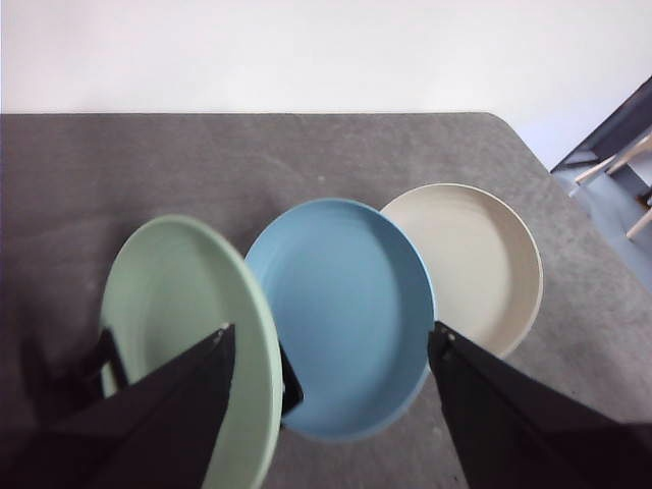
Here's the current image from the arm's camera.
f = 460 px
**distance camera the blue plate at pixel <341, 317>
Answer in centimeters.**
approx. 41.0 cm

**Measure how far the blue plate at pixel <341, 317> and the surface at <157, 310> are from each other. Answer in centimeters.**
approx. 15.3 cm

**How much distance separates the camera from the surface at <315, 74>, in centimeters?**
approx. 67.1 cm

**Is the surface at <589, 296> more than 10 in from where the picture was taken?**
yes

